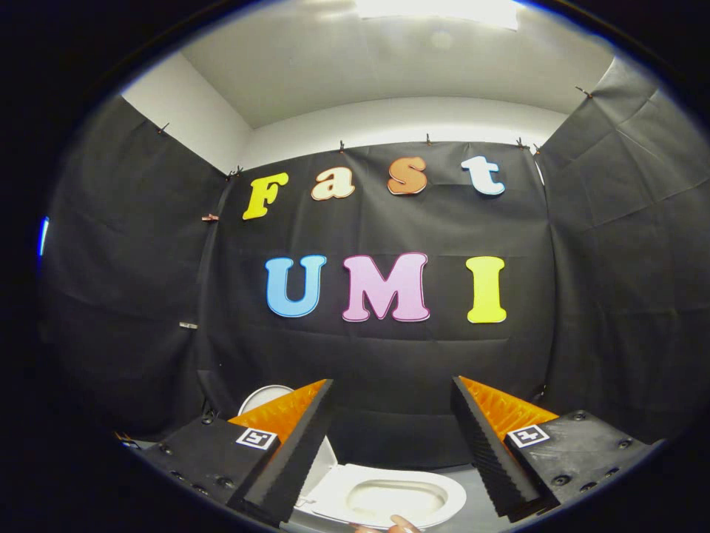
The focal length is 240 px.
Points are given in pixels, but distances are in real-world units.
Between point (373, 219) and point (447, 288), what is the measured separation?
1.568 ft

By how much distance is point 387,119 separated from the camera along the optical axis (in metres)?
1.93

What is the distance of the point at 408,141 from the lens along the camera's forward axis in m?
1.25

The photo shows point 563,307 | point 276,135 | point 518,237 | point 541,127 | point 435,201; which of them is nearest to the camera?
point 563,307

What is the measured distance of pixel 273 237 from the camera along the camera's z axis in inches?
48.04

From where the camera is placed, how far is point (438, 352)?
2.607ft

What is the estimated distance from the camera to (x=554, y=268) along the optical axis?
744 millimetres

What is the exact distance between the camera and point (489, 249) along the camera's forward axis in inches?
33.87

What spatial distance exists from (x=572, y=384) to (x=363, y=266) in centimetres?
100.5

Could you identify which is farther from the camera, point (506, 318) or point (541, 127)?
point (541, 127)

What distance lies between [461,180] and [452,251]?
43.1 centimetres

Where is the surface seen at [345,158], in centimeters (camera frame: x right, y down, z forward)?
(-8.3, -72.5, 129.4)

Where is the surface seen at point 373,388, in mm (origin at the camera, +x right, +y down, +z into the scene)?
(54, 534, 822)

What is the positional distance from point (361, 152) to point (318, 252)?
0.74 m

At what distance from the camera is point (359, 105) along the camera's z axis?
217.2cm

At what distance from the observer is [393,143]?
124.6cm

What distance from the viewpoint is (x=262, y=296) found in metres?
1.12

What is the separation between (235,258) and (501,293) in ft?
4.36

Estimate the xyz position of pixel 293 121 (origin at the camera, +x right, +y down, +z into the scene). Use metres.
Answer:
(-0.848, -2.040, 2.422)

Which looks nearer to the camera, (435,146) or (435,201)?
(435,201)

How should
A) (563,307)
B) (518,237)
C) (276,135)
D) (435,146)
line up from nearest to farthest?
1. (563,307)
2. (518,237)
3. (435,146)
4. (276,135)

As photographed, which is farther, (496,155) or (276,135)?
(276,135)

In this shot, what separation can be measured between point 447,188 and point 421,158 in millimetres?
287
